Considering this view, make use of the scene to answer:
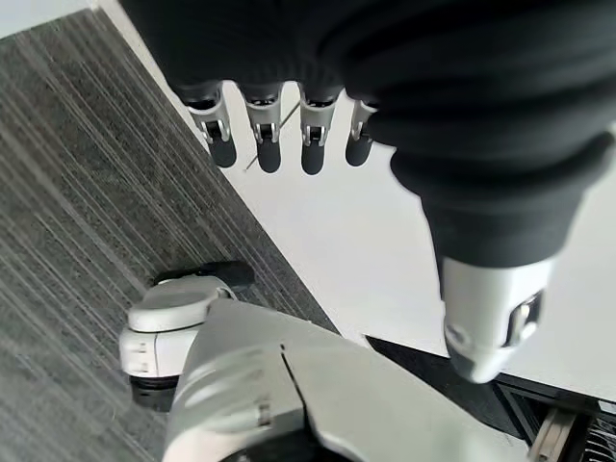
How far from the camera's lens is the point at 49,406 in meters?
0.521

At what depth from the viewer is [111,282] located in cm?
57.1

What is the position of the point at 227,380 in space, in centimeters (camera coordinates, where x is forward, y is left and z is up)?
(11.4, 3.3, -5.1)

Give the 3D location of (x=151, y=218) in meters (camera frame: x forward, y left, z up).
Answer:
(0.604, 0.329, 0.059)

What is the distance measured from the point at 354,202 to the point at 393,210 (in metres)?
0.063

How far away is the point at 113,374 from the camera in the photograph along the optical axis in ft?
1.850

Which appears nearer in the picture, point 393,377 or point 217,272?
point 393,377

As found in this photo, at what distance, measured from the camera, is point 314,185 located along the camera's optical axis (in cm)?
45.4

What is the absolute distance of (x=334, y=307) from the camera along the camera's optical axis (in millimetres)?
700

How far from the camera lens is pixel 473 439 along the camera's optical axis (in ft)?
0.339

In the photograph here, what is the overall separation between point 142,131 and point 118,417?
0.559 m

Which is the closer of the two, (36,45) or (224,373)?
(224,373)

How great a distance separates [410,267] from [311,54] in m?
0.365

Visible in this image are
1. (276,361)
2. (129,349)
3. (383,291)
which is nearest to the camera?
(276,361)

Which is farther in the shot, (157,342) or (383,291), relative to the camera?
(383,291)

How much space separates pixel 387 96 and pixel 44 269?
0.688 m

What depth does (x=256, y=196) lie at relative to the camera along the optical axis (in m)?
0.634

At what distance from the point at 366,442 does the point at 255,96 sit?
15.8cm

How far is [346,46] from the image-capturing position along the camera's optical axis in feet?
0.209

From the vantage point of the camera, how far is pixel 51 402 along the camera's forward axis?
522 mm

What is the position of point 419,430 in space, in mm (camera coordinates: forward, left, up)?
(101, -35, -62)

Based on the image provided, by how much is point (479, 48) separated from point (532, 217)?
0.033m

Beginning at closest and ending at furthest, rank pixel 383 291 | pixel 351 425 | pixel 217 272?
pixel 351 425, pixel 383 291, pixel 217 272
